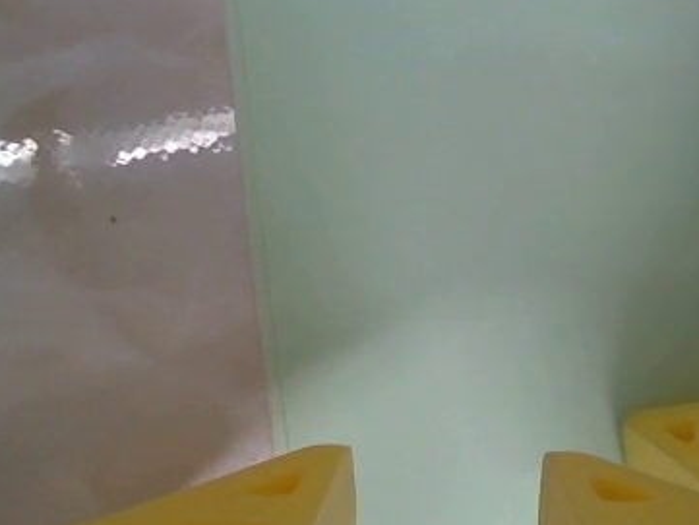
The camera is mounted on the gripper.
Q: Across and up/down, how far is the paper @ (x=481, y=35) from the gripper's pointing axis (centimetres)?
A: right: 0.5 centimetres, then up: 4.3 centimetres
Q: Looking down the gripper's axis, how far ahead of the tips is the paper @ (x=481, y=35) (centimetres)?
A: around 5.0 centimetres
